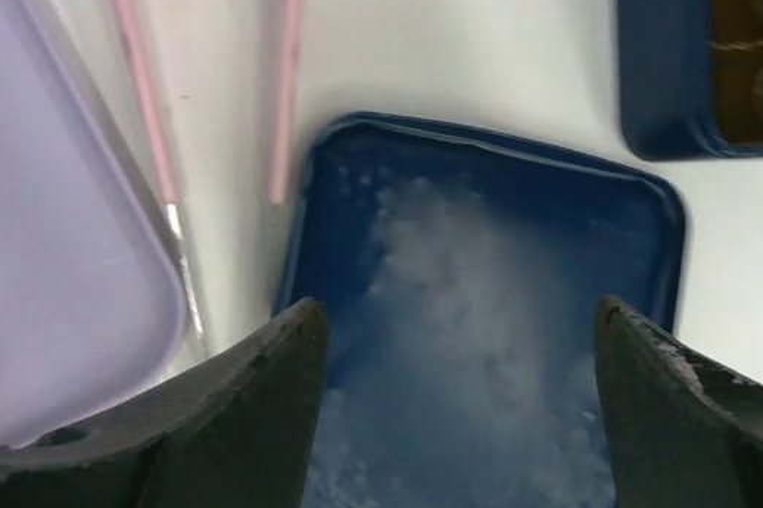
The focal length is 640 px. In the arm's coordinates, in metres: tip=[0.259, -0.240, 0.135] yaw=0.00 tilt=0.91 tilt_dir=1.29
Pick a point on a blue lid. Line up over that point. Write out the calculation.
Blue lid: pixel (472, 230)
Where the gripper would land: (360, 272)
Gap right in the image ≈ 0.049 m
Gap up in the image ≈ 0.017 m
Image right, in the arm's axes = (cos(yaw), sin(yaw)) = (cos(0.00), sin(0.00)) = (1.000, 0.000)
Image up, in the arm's axes = (-sin(yaw), cos(yaw)) = (0.000, 1.000)
Move = gap right × image right + gap up × image up = 0.049 × (1.000, 0.000) + 0.017 × (0.000, 1.000) = (0.049, 0.017) m
Goal = tip + move = (0.259, -0.240) + (0.049, 0.017) = (0.308, -0.223) m
Distance to move = √(0.049² + 0.017²) = 0.052 m
Already lined up (within 0.02 m)? 0.052 ≥ 0.02, so no
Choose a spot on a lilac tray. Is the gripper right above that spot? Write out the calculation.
Lilac tray: pixel (33, 252)
Where the gripper would land: (360, 272)
Gap right in the image ≈ -0.117 m
Gap up in the image ≈ 0.011 m
Image right, in the arm's axes = (cos(yaw), sin(yaw)) = (cos(0.00), sin(0.00)) = (1.000, 0.000)
Image up, in the arm's axes = (-sin(yaw), cos(yaw)) = (0.000, 1.000)
Move = gap right × image right + gap up × image up = -0.117 × (1.000, 0.000) + 0.011 × (0.000, 1.000) = (-0.117, 0.011) m
Goal = tip + move = (0.259, -0.240) + (-0.117, 0.011) = (0.142, -0.229) m
Distance to move = √((-0.117)² + 0.011²) = 0.118 m
Lined up (within 0.02 m)? 0.118 ≥ 0.02, so no
